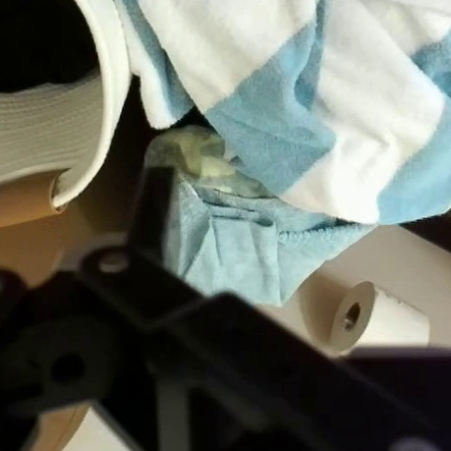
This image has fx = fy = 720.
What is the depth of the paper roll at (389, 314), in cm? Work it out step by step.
Actual size ~ 13.5 cm
Edges: (334, 318), (420, 312)
Apparent size = sqrt((420 - 334)**2 + (318 - 312)**2) = 86 px
Depth = focal length * actual size / apparent size = 720 * 13.5 / 86 = 113.0 cm
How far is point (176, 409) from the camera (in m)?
0.10
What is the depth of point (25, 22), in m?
0.71
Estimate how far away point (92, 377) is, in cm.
11.6
